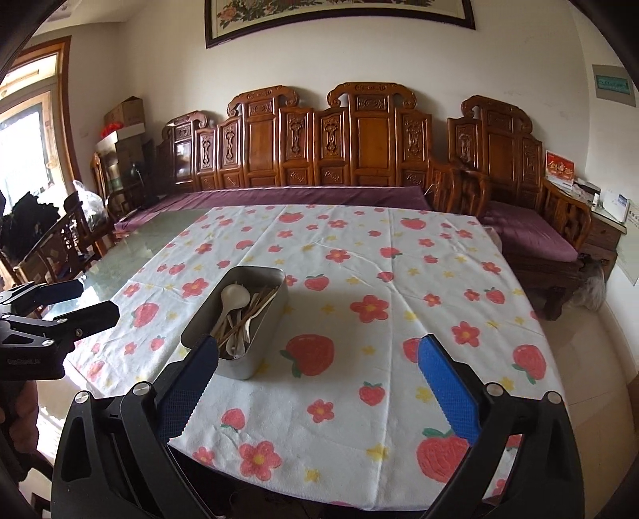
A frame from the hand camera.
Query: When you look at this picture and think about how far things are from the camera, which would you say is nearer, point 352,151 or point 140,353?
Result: Point 140,353
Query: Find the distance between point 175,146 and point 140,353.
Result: Around 1.861 metres
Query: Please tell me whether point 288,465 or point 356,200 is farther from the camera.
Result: Point 356,200
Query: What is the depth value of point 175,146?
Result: Around 1.565 metres
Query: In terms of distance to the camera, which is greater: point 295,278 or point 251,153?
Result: Point 251,153
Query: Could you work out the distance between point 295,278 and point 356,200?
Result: Around 0.780 metres
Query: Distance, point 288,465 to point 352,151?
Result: Around 1.445 metres
